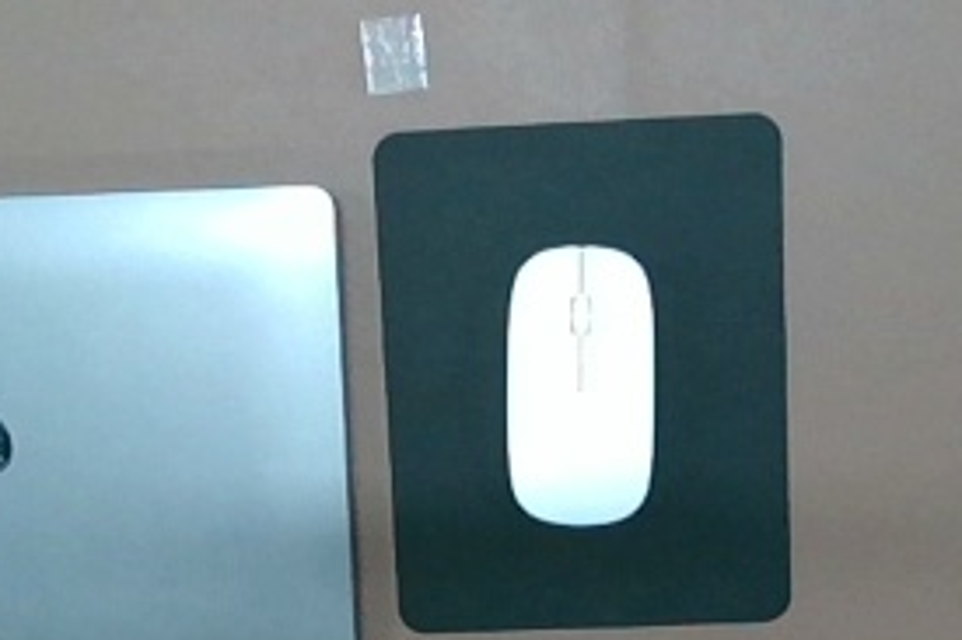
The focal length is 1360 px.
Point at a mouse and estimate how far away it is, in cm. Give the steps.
Position in the image: (578, 320)
Endpoints: (580, 246), (580, 526)
Size in the image = 526 - 246 = 280 px
True size ≈ 11.5 cm
Distance from the camera = focal length * true size / size in the image = 1360 * 11.5 / 280 = 55.9 cm
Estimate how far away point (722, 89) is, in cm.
53.7
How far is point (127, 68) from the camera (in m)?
0.55
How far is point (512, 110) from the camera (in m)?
0.54
